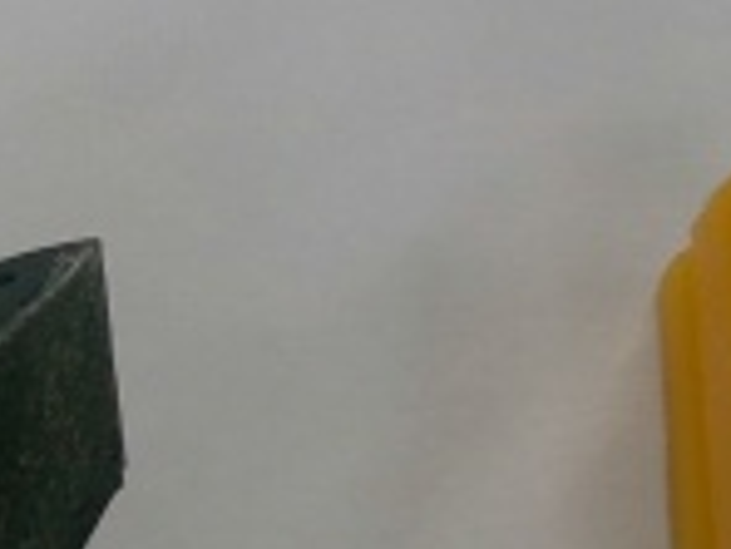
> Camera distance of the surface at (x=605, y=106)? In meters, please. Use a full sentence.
From the viewpoint of this photo, the surface at (x=605, y=106) is 0.248 m away.
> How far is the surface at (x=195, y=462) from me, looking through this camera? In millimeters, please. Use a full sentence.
In this image, the depth of the surface at (x=195, y=462) is roughly 212 mm.
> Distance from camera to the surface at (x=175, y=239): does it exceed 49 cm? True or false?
False
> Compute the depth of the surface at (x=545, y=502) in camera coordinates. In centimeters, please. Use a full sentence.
The distance between the lens and the surface at (x=545, y=502) is 20.8 cm.
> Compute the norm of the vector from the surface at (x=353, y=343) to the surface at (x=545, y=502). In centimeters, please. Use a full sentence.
The surface at (x=353, y=343) and the surface at (x=545, y=502) sit about 5.1 cm from each other.
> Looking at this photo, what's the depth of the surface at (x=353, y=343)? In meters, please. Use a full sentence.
The distance between the lens and the surface at (x=353, y=343) is 0.223 m.
